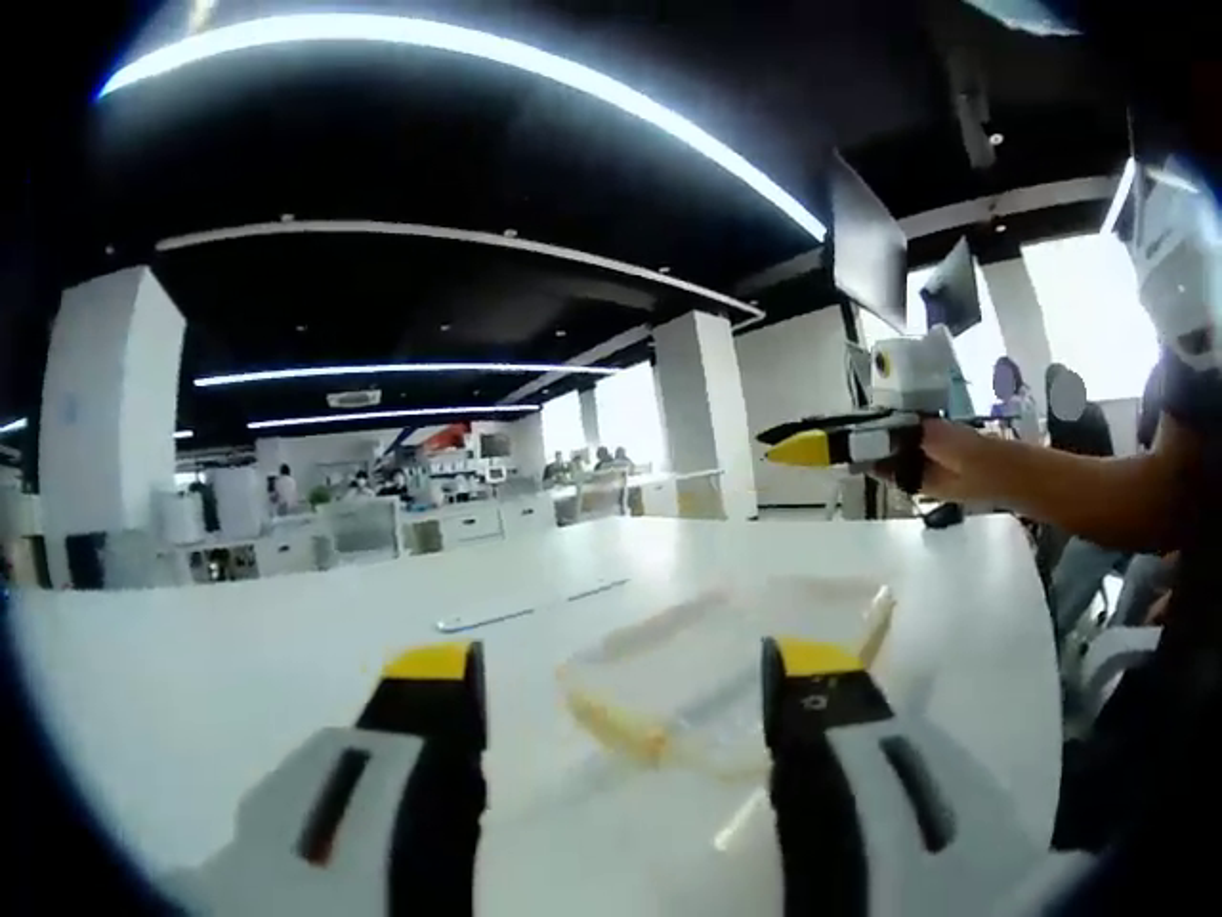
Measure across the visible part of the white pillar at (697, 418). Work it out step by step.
Real size ≈ 99.7 cm
Opposite edges: (667, 423), (744, 411)
Size in the image = √((744 - 667)² + (423 - 411)²) = 78 px
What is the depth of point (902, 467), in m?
0.306
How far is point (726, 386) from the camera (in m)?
4.804
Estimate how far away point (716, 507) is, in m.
4.320
